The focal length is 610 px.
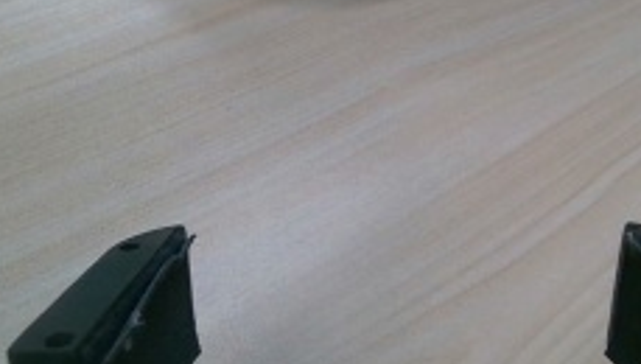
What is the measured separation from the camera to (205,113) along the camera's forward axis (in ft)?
0.561

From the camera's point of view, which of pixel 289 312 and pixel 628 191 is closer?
pixel 289 312

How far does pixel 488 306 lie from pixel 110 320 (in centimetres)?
11.0

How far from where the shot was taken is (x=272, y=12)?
0.643 feet

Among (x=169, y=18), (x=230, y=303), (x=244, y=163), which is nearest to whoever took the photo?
(x=230, y=303)

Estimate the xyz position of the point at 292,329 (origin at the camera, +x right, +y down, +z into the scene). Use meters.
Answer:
(-0.007, 0.035, 0.143)

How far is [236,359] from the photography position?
137 millimetres

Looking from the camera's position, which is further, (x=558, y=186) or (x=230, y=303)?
(x=558, y=186)

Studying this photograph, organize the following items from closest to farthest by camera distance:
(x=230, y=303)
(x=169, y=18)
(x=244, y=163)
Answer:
(x=230, y=303) < (x=244, y=163) < (x=169, y=18)

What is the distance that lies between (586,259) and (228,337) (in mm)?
104

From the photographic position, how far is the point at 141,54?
6.97 inches

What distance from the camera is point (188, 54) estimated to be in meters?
0.180

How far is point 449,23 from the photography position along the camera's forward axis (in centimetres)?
21.0

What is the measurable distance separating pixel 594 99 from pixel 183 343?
0.168m

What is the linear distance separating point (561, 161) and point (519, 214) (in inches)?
1.07

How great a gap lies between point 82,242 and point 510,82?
0.461 ft

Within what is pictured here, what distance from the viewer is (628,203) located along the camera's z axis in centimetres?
18.5

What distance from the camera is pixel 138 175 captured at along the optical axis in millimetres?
157

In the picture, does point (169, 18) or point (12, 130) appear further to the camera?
point (169, 18)

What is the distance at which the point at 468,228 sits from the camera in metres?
0.168

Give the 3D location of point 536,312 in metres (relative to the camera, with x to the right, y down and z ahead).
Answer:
(0.058, 0.035, 0.158)

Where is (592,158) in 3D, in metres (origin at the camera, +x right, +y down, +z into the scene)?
(0.087, -0.008, 0.192)

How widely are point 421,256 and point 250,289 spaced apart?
0.153 feet
